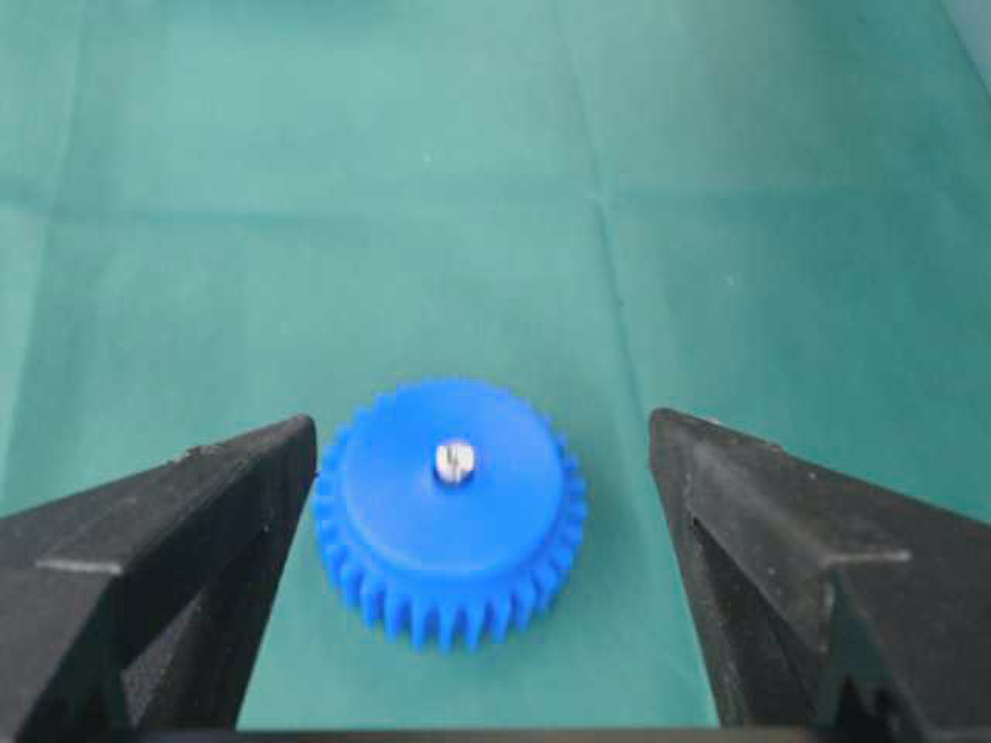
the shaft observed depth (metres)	0.321
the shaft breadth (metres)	0.013
